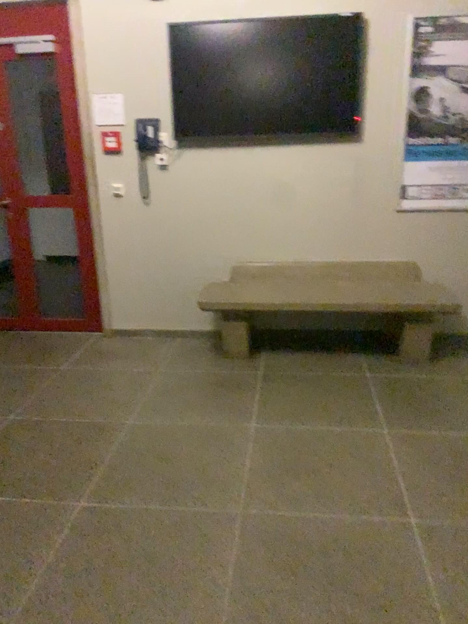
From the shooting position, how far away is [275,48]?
11.0 ft

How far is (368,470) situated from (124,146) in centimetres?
272

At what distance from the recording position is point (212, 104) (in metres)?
3.50

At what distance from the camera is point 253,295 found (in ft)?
11.5

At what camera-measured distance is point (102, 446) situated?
262cm

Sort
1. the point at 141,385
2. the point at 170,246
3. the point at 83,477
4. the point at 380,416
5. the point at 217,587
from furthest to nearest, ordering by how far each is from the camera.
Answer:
1. the point at 170,246
2. the point at 141,385
3. the point at 380,416
4. the point at 83,477
5. the point at 217,587

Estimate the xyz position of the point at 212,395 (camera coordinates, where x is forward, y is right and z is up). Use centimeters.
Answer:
(312, -13, -54)

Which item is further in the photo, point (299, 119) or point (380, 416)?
point (299, 119)

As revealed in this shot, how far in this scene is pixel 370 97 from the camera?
344cm

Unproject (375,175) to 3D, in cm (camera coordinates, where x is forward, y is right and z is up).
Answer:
(358, 99, 90)

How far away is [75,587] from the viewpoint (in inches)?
70.4

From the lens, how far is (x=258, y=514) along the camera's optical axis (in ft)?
6.88

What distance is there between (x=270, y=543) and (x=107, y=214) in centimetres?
273

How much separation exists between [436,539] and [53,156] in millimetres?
3530

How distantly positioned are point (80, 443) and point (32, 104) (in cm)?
255

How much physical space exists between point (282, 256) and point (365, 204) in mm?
687

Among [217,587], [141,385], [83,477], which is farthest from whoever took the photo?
[141,385]

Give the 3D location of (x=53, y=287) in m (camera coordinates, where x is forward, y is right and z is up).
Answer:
(4.25, -1.47, 0.14)

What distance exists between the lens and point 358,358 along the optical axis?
11.7 feet

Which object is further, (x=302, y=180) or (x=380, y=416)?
(x=302, y=180)

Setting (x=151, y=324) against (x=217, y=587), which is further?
(x=151, y=324)

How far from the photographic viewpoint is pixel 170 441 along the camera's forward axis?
104 inches

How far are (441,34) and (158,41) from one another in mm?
1833
